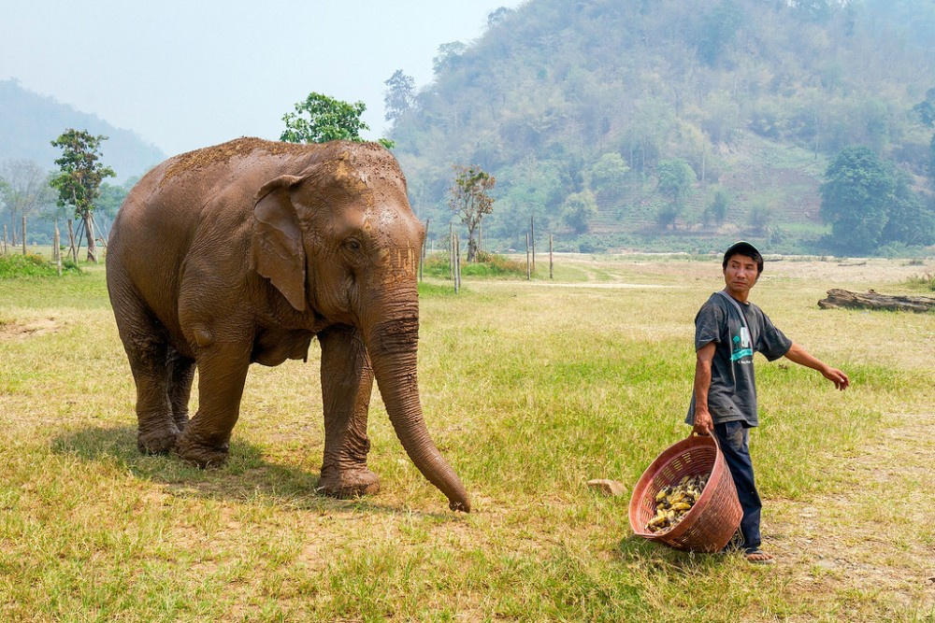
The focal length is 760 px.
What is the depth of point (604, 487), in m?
6.07
